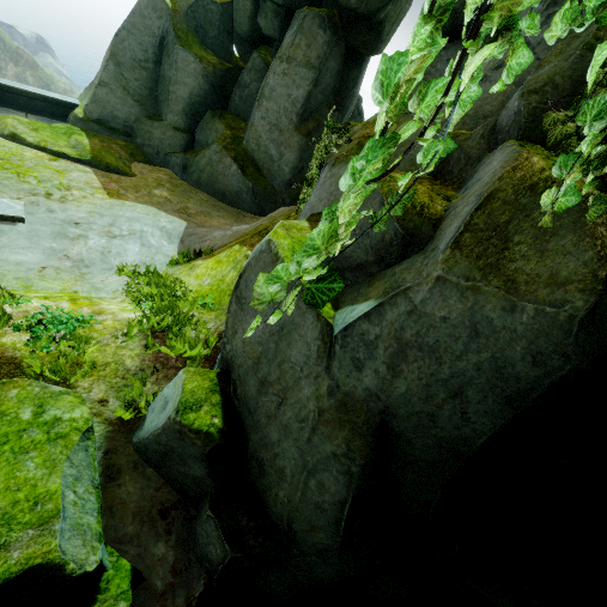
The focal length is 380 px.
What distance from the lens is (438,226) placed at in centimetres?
349

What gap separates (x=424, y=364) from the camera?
3.13 metres

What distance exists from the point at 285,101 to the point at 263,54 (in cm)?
292

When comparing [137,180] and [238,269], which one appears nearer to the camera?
[238,269]

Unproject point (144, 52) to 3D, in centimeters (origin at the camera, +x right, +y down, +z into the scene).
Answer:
(-572, -910, 1420)

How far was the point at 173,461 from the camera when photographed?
427cm

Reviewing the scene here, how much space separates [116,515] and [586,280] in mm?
4782

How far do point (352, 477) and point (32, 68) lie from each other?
57.2 m

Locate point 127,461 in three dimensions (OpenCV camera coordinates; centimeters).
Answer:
(-197, 178, 445)

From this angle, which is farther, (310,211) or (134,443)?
(310,211)

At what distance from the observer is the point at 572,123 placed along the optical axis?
349 cm

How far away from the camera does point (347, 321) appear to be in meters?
3.55

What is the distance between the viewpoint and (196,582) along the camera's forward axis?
421 centimetres

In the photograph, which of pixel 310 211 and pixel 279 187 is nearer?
pixel 310 211

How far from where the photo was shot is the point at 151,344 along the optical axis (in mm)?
5386

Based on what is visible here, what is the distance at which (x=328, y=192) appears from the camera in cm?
709

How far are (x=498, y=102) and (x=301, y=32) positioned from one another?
9.99 metres

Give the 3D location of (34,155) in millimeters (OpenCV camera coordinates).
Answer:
(-7752, -4298, 11542)

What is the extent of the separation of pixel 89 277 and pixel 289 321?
5943mm

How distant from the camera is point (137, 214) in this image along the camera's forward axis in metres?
10.9

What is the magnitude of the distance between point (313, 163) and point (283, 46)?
7.89 meters

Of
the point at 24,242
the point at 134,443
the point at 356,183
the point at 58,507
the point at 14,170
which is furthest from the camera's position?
the point at 14,170

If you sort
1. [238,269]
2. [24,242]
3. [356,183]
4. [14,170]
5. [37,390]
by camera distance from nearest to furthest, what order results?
[356,183] → [37,390] → [238,269] → [24,242] → [14,170]
